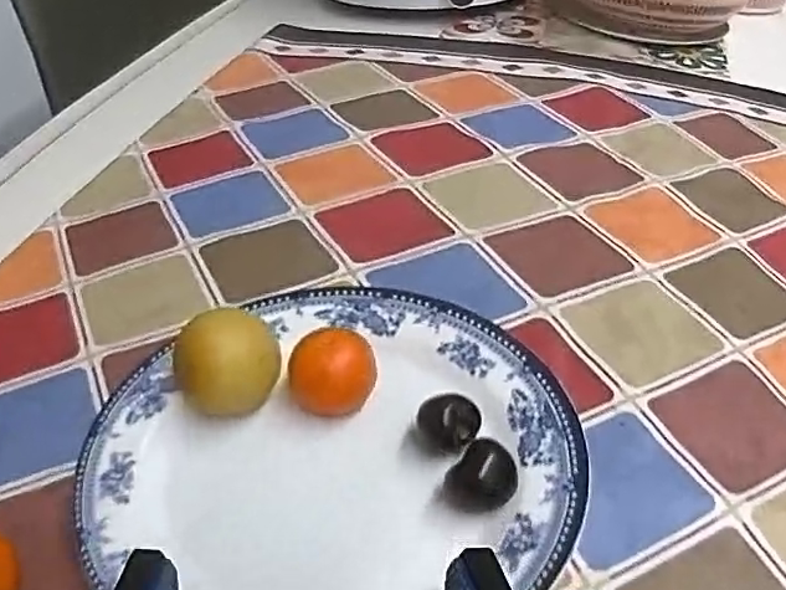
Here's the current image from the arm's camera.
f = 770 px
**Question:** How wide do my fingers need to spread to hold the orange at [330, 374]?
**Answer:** 3.9 cm

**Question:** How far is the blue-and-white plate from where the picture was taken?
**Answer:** 30.5 cm

